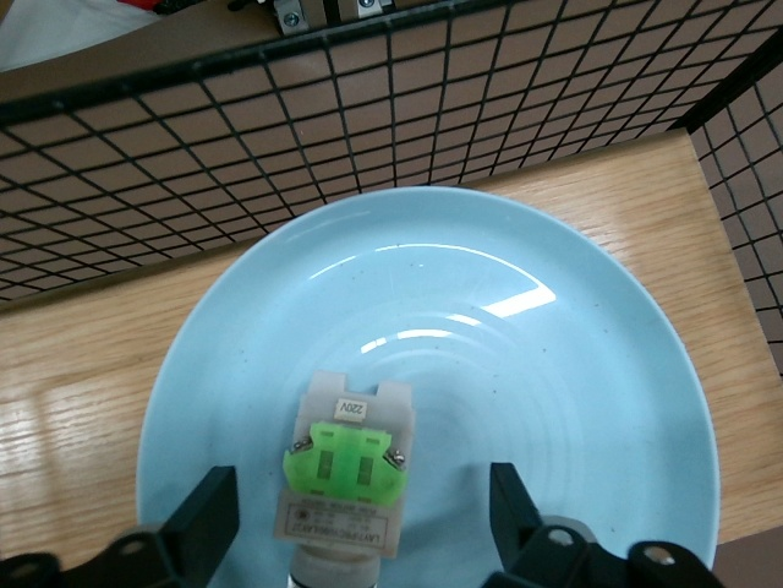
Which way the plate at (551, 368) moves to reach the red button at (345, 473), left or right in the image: left.
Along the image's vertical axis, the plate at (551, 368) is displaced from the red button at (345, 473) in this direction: up.
